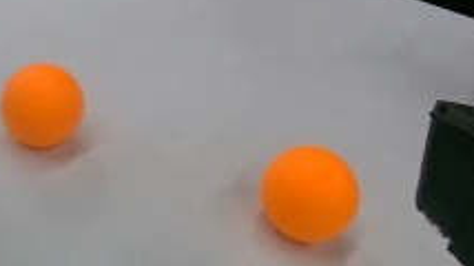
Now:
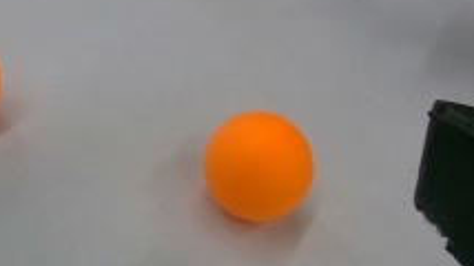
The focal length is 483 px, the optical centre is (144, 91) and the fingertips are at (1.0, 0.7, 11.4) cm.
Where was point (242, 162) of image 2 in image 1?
[297, 187]
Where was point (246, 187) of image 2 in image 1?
[299, 210]
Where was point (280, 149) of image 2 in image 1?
[330, 179]
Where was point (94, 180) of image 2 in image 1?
[161, 200]
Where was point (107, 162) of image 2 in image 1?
[172, 186]
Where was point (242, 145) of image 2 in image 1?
[296, 173]
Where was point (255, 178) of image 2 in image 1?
[309, 201]
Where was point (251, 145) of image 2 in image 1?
[304, 173]
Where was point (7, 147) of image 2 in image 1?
[84, 168]
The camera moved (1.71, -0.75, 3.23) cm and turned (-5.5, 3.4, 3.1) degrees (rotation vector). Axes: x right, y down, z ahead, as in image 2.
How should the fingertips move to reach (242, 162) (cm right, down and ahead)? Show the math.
In image 1: (297, 187)
Lens distortion: small
With the camera's turn undone = (297, 187) rotated by (5.5, -3.4, -3.1) degrees = (268, 131)
Shift in y = 131 - 162 = -31 px
Pixels from centre = 131 - 91 = 40 px
Depth = (focal length * move down - pixels from centre * move ahead) / shift = (483 * (-0.75) - 40 * 3.23) / (-31) = (-362.25 - 129.2) / (-31) = -491.45 / (-31) = 15.9 cm
Right of the camera = (x - centre x) * depth / focal length = (242 - 144) * 15.9 / 483 = 3.2 cm
Down from the camera = (y - centre y) * depth / focal length = (162 - 91) * 15.9 / 483 = 2.3 cm
Offset = (right, down, depth) - fingertips = (3.2, 2.3, 15.9) - (1.0, 0.7, 11.4) = (2.2, 1.6, 4.5) cm
Is that point where the fingertips would close? no
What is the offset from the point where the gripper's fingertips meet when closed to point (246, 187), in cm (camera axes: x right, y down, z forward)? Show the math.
In image 1: (299, 210)
Lens distortion: small
With the camera's turn undone = (299, 210) rotated by (5.5, -3.4, -3.1) degrees = (270, 153)
Shift in y = 153 - 187 = -34 px
Pixels from centre = 153 - 91 = 62 px
Depth = (focal length * move down - pixels from centre * move ahead) / shift = (483 * (-0.75) - 62 * 3.23) / (-34) = (-362.25 - 200.26) / (-34) = -562.51 / (-34) = 16.5 cm
Right of the camera = (x - centre x) * depth / focal length = (246 - 144) * 16.5 / 483 = 3.5 cm
Down from the camera = (y - centre y) * depth / focal length = (187 - 91) * 16.5 / 483 = 3.3 cm
Offset = (right, down, depth) - fingertips = (3.5, 3.3, 16.5) - (1.0, 0.7, 11.4) = (2.5, 2.6, 5.1) cm
Is that point where the fingertips would close? no
